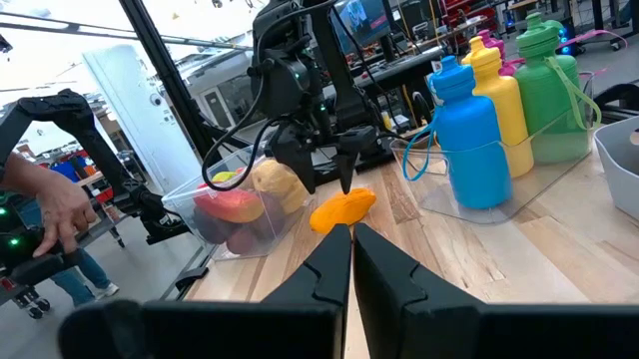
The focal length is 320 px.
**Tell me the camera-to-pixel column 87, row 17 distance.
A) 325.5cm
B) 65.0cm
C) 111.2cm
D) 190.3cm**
A

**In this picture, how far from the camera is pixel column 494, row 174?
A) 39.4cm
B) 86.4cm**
A

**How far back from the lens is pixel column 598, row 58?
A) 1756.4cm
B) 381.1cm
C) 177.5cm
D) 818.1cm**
B

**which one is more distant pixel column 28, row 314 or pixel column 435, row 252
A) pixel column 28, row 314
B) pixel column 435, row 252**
A

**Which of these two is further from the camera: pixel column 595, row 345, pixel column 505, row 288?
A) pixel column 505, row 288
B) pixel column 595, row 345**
A

